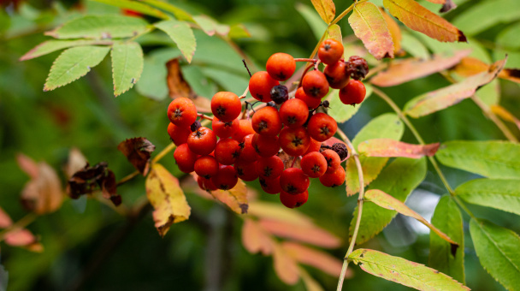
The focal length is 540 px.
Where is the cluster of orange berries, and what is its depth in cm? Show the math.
Position in the image: (270, 128)
Opposite edges: (180, 168), (364, 89)
Span in the image = √((364 - 180)² + (168 - 89)²) = 200 px
Actual span ≈ 5.6 cm
Depth = focal length · actual span / span in the image = 540 · 5.6 / 200 = 15.1 cm
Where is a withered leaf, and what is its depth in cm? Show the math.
Position in the image: (184, 86)
Opposite edges: (166, 63), (205, 111)
Span in the image = √((205 - 166)² + (111 - 63)²) = 62 px
Actual span ≈ 2.2 cm
Depth = focal length · actual span / span in the image = 540 · 2.2 / 62 = 19.2 cm
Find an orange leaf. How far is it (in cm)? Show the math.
Position in the image: (416, 68)
Opposite edges: (370, 81), (470, 52)
Span in the image = √((470 - 370)² + (81 - 52)²) = 104 px
Actual span ≈ 3.9 cm
Depth = focal length · actual span / span in the image = 540 · 3.9 / 104 = 20.2 cm
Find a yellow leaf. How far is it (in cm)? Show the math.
Position in the image: (166, 198)
Opposite edges: (156, 163), (172, 223)
Span in the image = √((172 - 156)² + (223 - 163)²) = 62 px
Actual span ≈ 2.0 cm
Depth = focal length · actual span / span in the image = 540 · 2.0 / 62 = 17.4 cm
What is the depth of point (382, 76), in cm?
20.3
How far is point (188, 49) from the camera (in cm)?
17.5
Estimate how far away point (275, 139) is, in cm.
15.1
